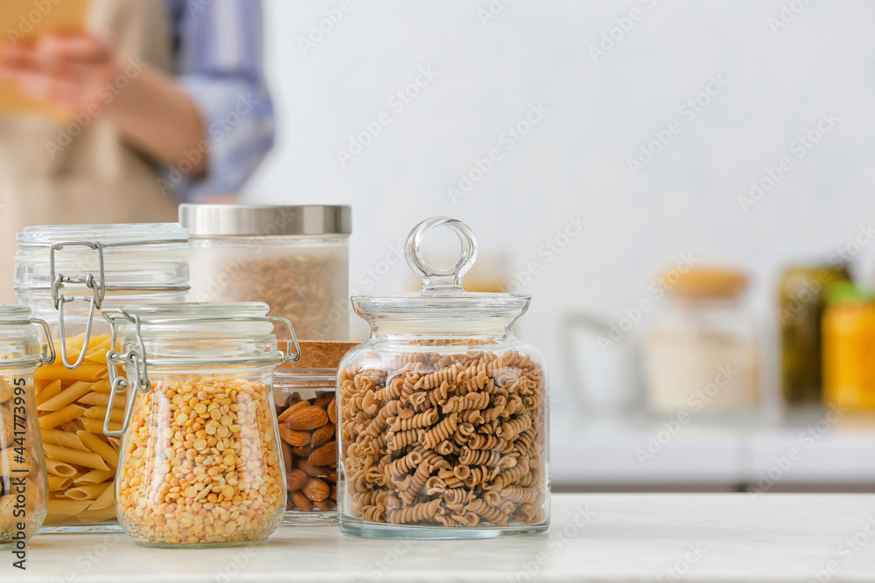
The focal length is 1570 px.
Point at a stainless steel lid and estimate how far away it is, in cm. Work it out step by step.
Location: (265, 220)
Edge pixels: (179, 218), (351, 220)
Apparent span = √((351 - 179)² + (220 - 218)²) = 172 px
True span ≈ 9.6 cm
Depth = focal length · true span / apparent span = 1570 · 9.6 / 172 = 87.6 cm
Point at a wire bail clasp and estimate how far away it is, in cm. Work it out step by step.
Location: (66, 299)
Edge pixels: (72, 369), (79, 241)
Apparent span = √((79 - 72)² + (369 - 241)²) = 128 px
True span ≈ 6.5 cm
Depth = focal length · true span / apparent span = 1570 · 6.5 / 128 = 79.7 cm
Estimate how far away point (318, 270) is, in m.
0.89
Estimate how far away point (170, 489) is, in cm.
73.6
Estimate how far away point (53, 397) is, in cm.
79.0
